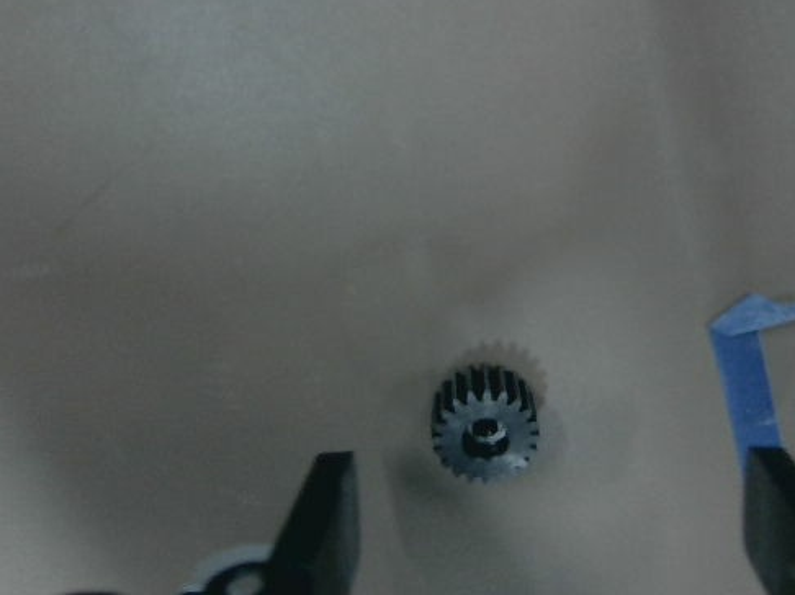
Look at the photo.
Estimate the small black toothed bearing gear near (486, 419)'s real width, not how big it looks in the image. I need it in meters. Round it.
Around 0.02 m.
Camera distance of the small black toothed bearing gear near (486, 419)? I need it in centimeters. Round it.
Around 16 cm.
